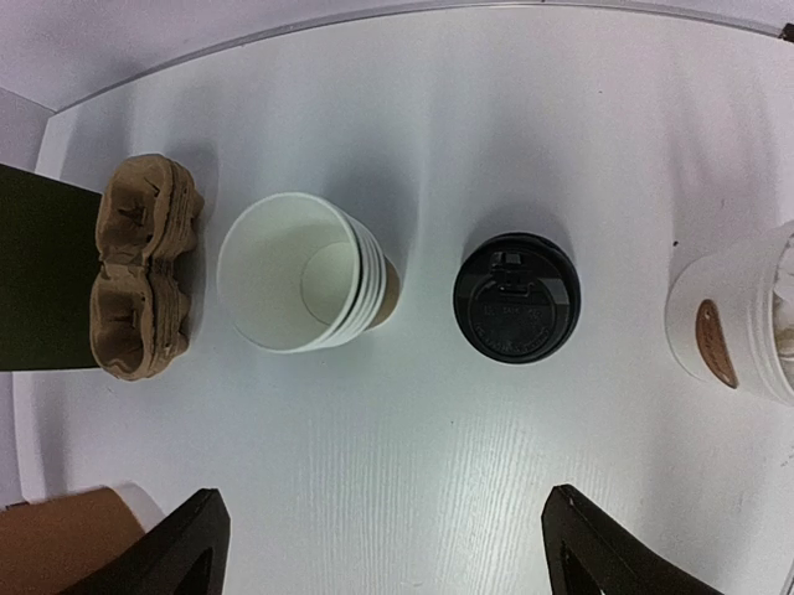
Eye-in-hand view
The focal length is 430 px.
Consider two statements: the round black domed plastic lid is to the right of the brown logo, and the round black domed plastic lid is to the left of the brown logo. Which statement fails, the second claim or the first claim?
the first claim
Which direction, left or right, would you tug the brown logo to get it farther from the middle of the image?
right
